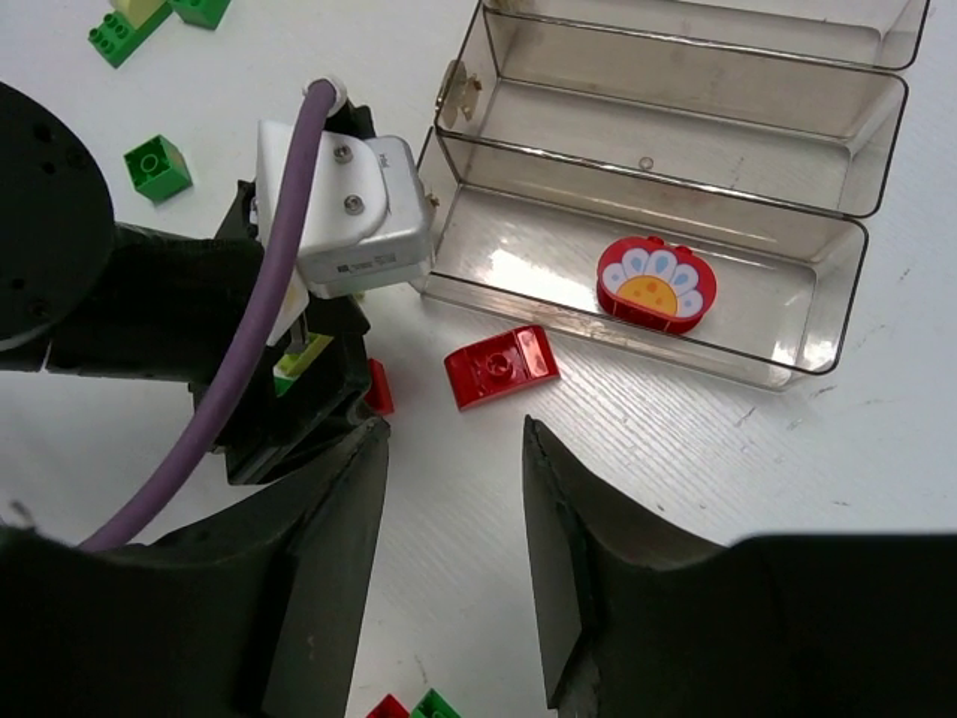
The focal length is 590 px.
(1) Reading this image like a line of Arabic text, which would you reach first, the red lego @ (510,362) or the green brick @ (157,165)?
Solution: the red lego
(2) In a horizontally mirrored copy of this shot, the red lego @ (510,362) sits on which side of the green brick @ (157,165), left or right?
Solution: left
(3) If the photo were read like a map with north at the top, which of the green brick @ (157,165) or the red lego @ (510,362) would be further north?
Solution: the green brick
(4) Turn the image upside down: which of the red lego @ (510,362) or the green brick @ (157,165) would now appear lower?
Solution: the green brick
